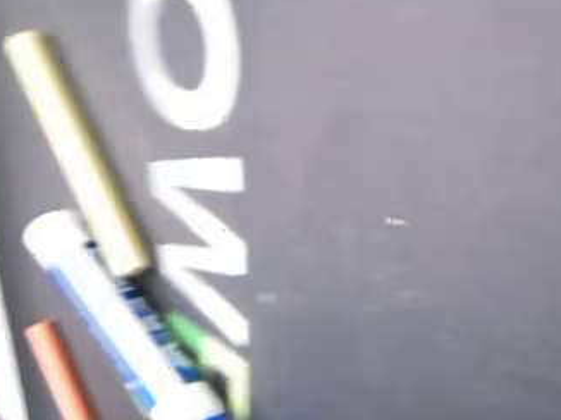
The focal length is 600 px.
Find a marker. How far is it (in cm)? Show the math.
Position in the image: (166, 386)
Opposite edges: (126, 384), (176, 346)
Apparent size = sqrt((176 - 126)**2 + (384 - 346)**2) = 63 px
Physical size ~ 1.9 cm
Distance = focal length * physical size / apparent size = 600 * 1.9 / 63 = 18.1 cm
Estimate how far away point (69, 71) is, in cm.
18.6
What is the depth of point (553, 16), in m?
0.08
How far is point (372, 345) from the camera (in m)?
0.12
